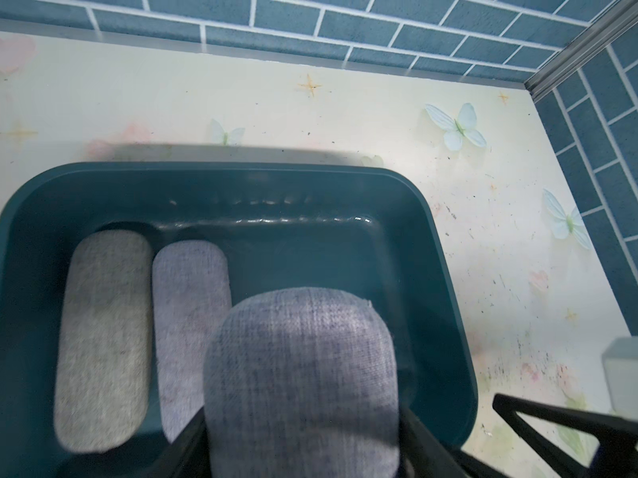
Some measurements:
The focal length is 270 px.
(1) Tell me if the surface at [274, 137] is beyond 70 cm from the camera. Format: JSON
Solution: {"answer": false}
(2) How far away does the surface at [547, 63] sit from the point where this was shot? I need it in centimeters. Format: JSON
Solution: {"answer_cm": 54}
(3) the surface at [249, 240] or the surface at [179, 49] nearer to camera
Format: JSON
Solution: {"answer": "surface at [249, 240]"}
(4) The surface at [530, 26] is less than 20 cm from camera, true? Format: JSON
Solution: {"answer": false}
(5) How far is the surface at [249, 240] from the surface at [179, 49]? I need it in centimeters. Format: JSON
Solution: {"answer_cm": 26}
